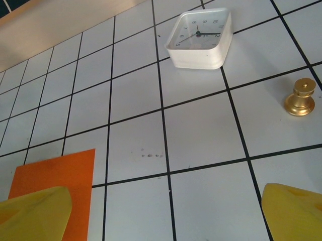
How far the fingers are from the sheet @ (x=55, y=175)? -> around 12.3 in
